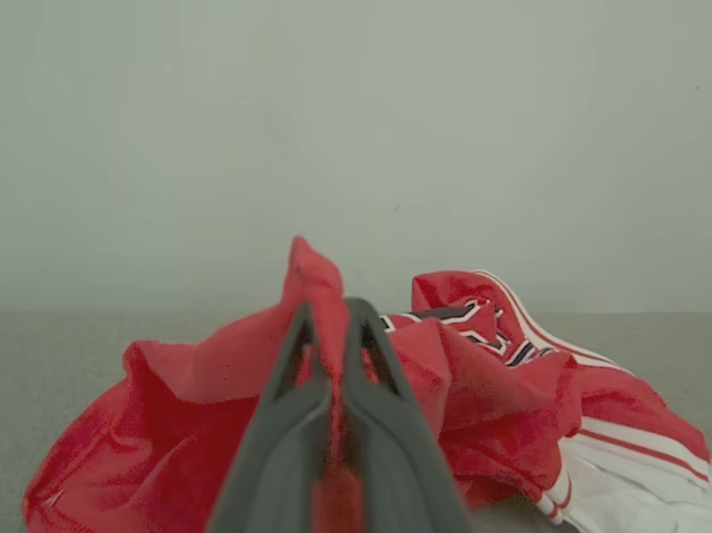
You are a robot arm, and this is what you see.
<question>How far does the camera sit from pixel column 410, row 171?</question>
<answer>66.4 cm</answer>
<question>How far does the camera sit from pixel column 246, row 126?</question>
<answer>57.6 cm</answer>
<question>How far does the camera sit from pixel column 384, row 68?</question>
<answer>58.6 cm</answer>
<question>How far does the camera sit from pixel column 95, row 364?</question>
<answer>28.9 cm</answer>
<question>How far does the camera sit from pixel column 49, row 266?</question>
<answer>59.9 cm</answer>
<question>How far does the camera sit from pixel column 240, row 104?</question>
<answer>56.1 cm</answer>
